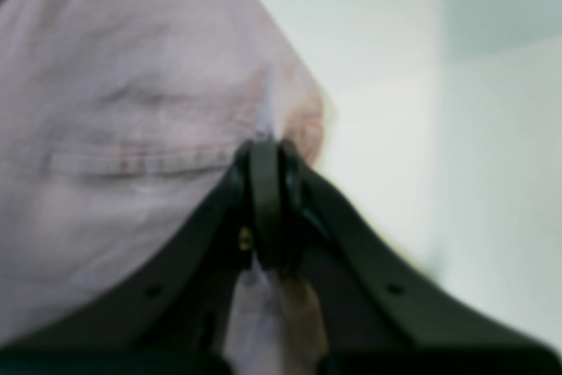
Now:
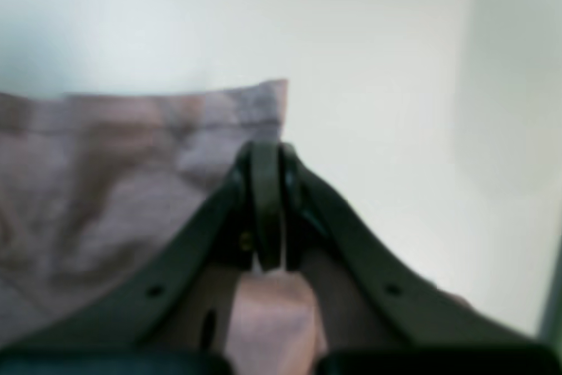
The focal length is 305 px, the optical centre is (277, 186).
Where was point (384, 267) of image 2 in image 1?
on the gripper
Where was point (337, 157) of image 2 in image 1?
out of view
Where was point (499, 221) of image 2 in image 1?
out of view
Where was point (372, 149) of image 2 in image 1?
out of view
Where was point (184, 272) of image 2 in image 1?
on the gripper
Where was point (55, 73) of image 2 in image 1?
out of view
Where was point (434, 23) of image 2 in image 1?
hidden
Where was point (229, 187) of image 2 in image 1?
on the gripper
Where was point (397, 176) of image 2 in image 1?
out of view
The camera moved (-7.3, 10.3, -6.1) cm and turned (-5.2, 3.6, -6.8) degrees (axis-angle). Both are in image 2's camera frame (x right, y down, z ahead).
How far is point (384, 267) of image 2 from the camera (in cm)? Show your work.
Match in image 1: it moves with the camera, so can't triangulate
Estimated depth: about 6.5 cm
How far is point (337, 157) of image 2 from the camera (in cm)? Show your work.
Match in image 1: out of view, so can't triangulate
Estimated depth: about 17.7 cm
